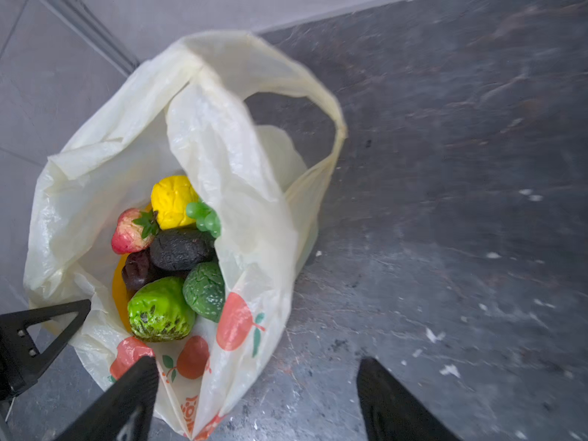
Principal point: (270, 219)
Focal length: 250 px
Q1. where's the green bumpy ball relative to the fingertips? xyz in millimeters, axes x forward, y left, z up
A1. (170, 102, -35)

